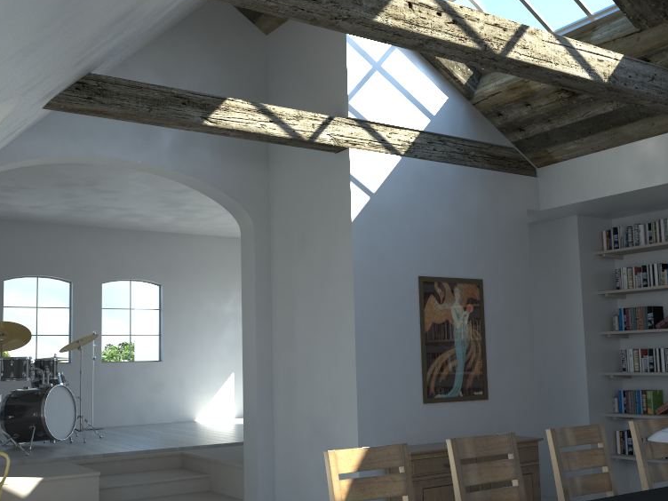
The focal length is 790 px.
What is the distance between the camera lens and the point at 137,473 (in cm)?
777

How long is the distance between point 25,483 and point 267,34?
4575 millimetres

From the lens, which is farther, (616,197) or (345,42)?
(616,197)

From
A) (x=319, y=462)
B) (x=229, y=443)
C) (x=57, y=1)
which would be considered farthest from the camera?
(x=229, y=443)

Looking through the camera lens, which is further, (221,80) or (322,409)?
(221,80)

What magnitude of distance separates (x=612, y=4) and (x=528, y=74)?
1.70 meters

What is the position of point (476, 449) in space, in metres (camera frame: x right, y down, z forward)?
(0.74, 1.03, 4.07)

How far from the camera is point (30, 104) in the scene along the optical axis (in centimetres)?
437

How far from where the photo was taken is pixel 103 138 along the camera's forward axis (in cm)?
647

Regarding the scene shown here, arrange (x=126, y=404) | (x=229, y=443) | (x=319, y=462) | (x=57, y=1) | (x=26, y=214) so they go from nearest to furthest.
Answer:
1. (x=57, y=1)
2. (x=319, y=462)
3. (x=229, y=443)
4. (x=26, y=214)
5. (x=126, y=404)

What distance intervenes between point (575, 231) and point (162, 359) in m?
6.74

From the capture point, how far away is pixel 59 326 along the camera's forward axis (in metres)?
11.2

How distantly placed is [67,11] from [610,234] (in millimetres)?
6553

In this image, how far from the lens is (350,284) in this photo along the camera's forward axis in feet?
20.4

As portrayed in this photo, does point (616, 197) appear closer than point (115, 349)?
Yes

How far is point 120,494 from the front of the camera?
7.14 metres

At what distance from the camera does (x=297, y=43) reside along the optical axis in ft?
23.2

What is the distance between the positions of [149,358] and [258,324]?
17.6 feet

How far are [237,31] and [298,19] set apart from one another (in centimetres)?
360

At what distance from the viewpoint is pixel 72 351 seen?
11.2 meters

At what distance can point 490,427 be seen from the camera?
682cm

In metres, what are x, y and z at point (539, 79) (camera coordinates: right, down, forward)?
(1.26, -1.05, 4.92)

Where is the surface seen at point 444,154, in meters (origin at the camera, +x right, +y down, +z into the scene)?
(0.96, -0.84, 6.94)
